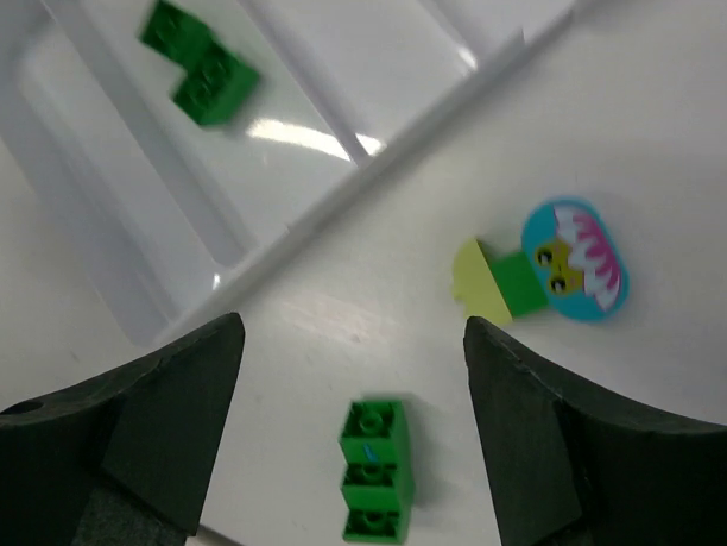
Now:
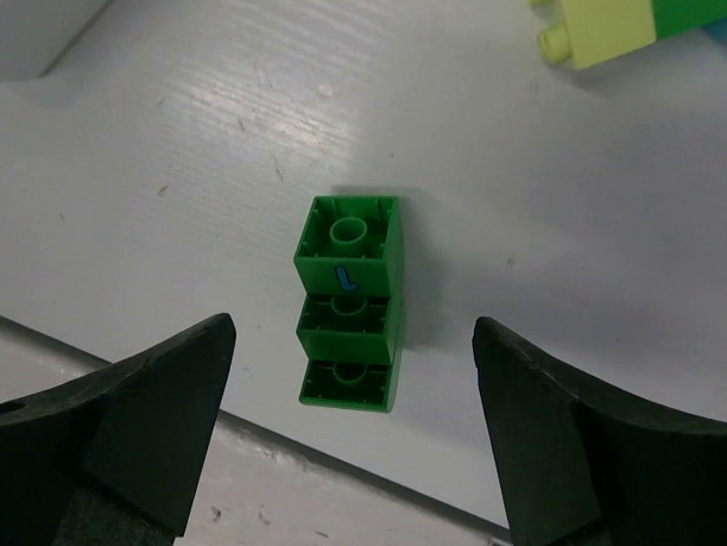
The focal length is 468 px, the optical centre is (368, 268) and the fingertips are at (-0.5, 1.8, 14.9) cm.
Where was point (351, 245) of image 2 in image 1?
[372, 430]
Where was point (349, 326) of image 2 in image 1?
[372, 483]
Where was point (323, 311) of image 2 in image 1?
[357, 474]
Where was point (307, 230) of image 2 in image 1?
[346, 422]
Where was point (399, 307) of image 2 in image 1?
[407, 475]
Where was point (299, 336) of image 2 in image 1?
[343, 491]
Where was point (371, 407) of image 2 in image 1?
[389, 540]
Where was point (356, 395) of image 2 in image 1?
[379, 532]
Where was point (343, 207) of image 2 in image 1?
[368, 407]
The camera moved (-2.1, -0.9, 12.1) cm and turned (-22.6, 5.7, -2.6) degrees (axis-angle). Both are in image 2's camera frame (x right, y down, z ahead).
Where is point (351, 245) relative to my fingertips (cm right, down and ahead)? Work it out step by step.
Match in image 1: (372, 430)
Lens distortion: small
With the camera's turn undone = (372, 430) rotated by (22.6, -5.7, 2.6) degrees = (323, 238)
Shift in x = 323 - 351 = -28 px
Pixels from centre = 323 - 368 = -45 px
Depth = (focal length * move right - pixels from centre * move ahead) / shift = (468 * (-2.1) - (-45) * 12.1) / (-28) = (-982.8 - (-544.5)) / (-28) = -438.3 / (-28) = 15.7 cm
Right of the camera = (x - centre x) * depth / focal length = (351 - 368) * 15.7 / 468 = -0.6 cm
Down from the camera = (y - centre y) * depth / focal length = (245 - 268) * 15.7 / 468 = -0.8 cm
From the fingertips = (right, down, depth) - fingertips = (-0.6, -0.8, 15.7) - (-0.5, 1.8, 14.9) = (-0.1, -2.6, 0.8) cm
Between the fingers? no
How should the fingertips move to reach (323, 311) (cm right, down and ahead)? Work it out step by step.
Match in image 1: (357, 474)
Lens distortion: small, but the parallax is too slight for a reliable depth
Estimated depth ≈ 16.6 cm
Right of the camera = (x - centre x) * depth / focal length = (323 - 368) * 16.6 / 468 = -1.6 cm
Down from the camera = (y - centre y) * depth / focal length = (311 - 268) * 16.6 / 468 = 1.5 cm
From the fingertips = (right, down, depth) - fingertips = (-1.6, 1.5, 16.6) - (-0.5, 1.8, 14.9) = (-1.1, -0.3, 1.7) cm
Between the fingers? maybe
